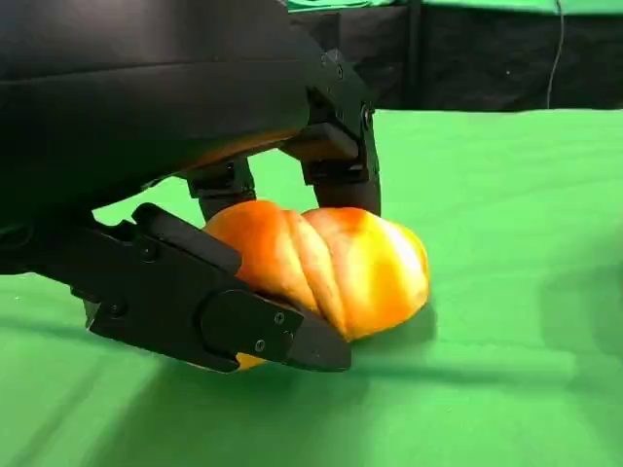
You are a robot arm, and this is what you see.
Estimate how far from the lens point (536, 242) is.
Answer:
207 mm.
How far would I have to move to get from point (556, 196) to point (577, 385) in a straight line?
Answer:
155 mm.
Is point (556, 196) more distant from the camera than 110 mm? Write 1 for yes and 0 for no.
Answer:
1
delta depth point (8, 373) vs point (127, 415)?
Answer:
23 mm.
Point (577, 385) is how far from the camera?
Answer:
132 mm.
